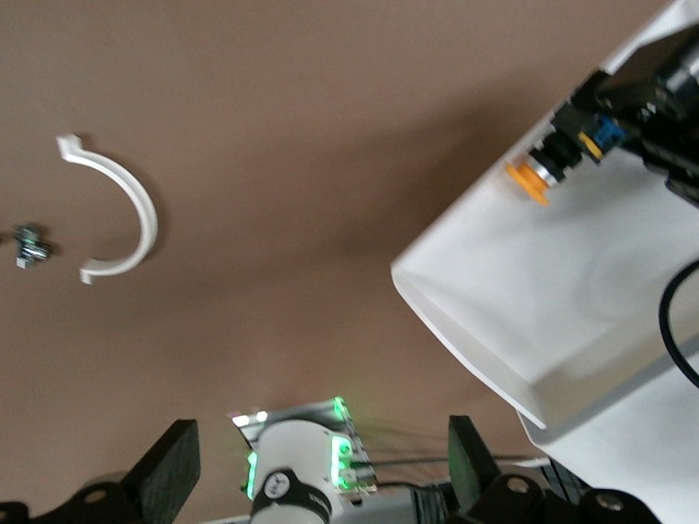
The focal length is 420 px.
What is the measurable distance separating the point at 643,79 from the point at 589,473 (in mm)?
285

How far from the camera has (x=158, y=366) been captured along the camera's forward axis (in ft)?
2.173

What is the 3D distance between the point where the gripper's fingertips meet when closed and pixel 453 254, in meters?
0.193

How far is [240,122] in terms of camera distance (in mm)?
484

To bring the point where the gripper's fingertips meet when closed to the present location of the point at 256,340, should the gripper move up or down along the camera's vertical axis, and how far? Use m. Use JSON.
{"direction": "down", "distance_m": 0.048}

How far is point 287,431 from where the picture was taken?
69.7 centimetres

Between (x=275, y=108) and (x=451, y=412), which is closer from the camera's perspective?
(x=275, y=108)

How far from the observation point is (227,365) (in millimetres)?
662

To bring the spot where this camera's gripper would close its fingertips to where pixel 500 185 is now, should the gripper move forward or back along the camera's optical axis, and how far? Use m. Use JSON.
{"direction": "forward", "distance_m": 0.129}

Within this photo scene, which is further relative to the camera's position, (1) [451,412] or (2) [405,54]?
(1) [451,412]

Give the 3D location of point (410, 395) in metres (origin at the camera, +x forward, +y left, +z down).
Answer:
(0.693, -0.094, 0.211)

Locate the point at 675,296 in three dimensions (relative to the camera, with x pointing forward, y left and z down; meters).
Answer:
(0.330, -0.254, 0.023)

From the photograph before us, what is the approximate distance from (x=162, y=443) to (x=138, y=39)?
46.1cm

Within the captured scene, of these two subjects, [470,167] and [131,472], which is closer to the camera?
[131,472]

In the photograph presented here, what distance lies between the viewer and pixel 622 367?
1.146ft

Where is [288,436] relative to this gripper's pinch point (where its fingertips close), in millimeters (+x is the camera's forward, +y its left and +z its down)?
(528, 95, 216)

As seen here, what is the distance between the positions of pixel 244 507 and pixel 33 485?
1.324 ft

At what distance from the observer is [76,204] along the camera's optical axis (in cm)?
53.1

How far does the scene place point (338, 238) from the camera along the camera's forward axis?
0.556 m

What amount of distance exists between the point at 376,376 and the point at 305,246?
25.1 cm

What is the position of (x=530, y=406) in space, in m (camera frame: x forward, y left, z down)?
(0.338, -0.142, 0.112)

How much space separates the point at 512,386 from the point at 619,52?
247mm

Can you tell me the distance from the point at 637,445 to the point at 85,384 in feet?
2.448

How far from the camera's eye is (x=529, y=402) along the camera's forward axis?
1.125ft

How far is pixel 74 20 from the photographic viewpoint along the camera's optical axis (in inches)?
17.09

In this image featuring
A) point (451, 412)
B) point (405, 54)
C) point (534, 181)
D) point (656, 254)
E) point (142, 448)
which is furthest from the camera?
point (142, 448)

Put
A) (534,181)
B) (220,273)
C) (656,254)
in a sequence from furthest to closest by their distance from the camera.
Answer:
1. (220,273)
2. (656,254)
3. (534,181)
